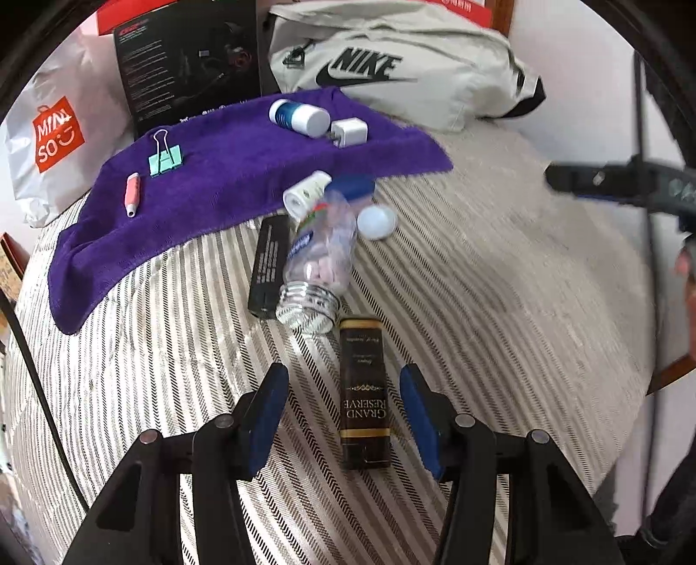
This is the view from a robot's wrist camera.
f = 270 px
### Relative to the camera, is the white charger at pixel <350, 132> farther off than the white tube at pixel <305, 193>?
yes

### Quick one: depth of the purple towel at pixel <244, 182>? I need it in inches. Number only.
6.6

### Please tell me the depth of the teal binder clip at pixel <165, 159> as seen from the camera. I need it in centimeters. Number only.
22.2

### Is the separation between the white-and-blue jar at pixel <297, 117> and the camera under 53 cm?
yes

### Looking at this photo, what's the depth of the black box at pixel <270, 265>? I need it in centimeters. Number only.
15.7

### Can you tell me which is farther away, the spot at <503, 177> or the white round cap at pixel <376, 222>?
spot at <503, 177>

